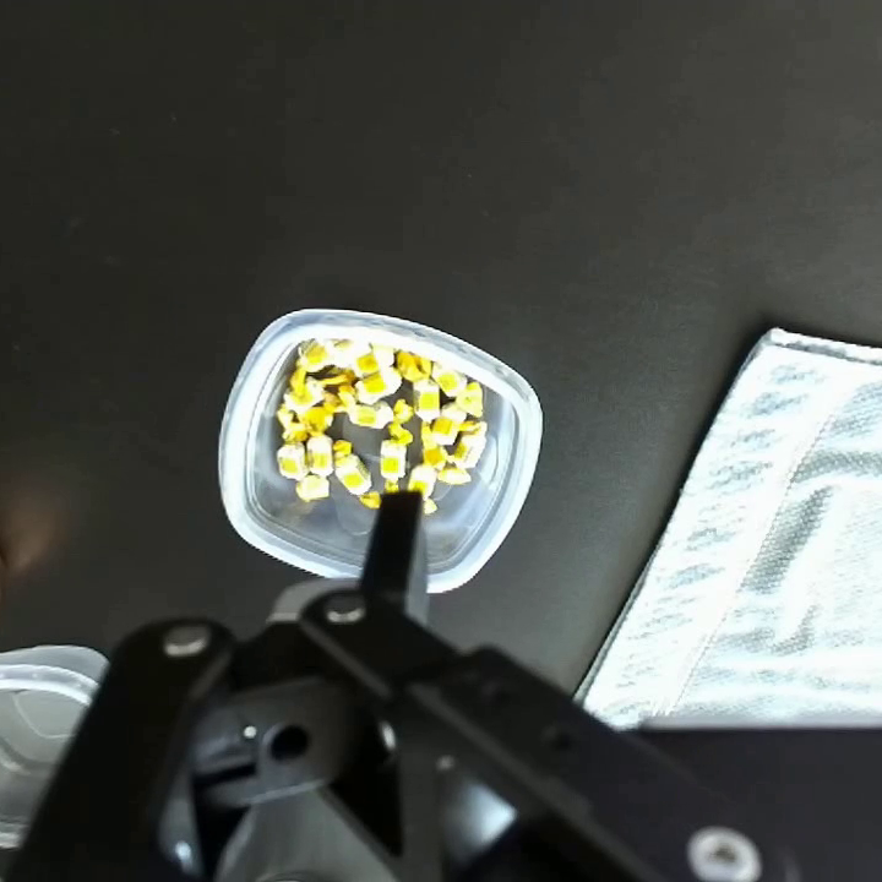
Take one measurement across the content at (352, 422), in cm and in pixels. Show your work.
Physical span: about 12.7 cm
Opposite edges: (276, 415), (485, 436)
Apparent span = sqrt((485 - 276)^2 + (436 - 415)^2) = 210 px
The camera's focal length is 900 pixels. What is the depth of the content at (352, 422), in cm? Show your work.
Depth = focal length * physical span / apparent span = 900 * 12.7 / 210 = 54.4 cm
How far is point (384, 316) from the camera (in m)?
0.47
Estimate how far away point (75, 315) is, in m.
0.53
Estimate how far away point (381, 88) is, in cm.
46.1
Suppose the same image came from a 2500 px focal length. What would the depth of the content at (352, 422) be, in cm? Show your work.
Depth = focal length * physical span / apparent span = 2500 * 12.7 / 210 = 151.2 cm
